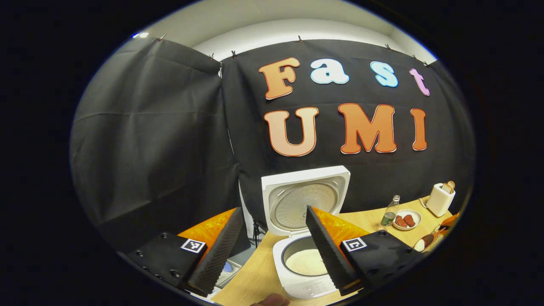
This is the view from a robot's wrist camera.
(1) Farther one, the spot at (225, 166) or the spot at (380, 120)?
Solution: spot at (225, 166)
(2) Farther one, the spot at (201, 169) or the spot at (337, 206)?
Solution: spot at (201, 169)
(3) Tell me if the spot at (347, 119) is beyond 500 mm from the camera. Answer yes or no.
Solution: yes
(4) What depth would a depth sensor at the camera report for the spot at (189, 109), in millimeters? Roughly is fine. Leave out the unit.
Solution: 614
(5) From the viewpoint of this shot, is the spot at (345, 117) under 900 mm away? Answer yes or no.
Solution: yes
(6) Measure how far the spot at (337, 206) and the spot at (201, 169) are from each other. I need it in millimeters. Roughly is fine. Leave out the unit.
Solution: 682
(7) need distance the spot at (347, 119) to the spot at (380, 120)
I need it in millimeters. Roughly is fine. Leave out the unit.
Solution: 198
